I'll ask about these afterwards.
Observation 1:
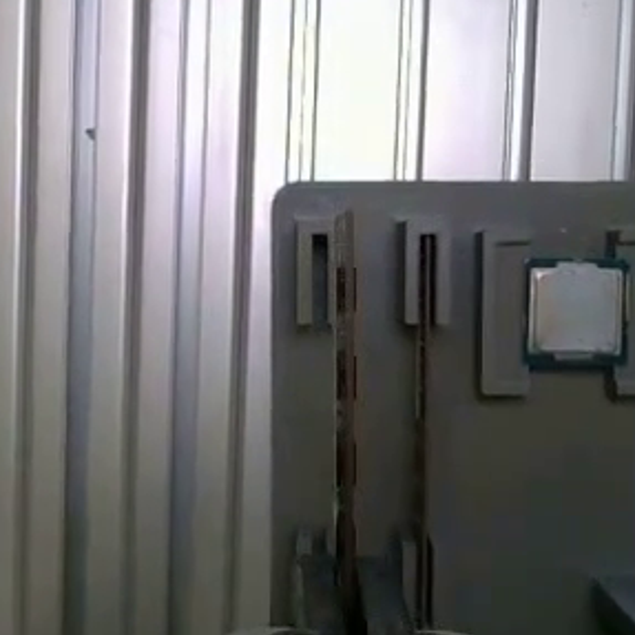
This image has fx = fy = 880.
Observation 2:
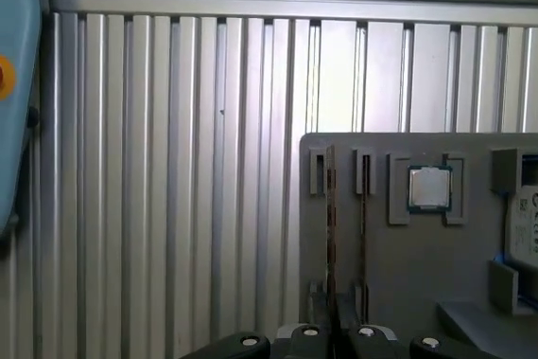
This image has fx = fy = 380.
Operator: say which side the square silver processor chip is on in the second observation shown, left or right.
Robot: right
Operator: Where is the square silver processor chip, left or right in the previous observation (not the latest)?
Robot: right
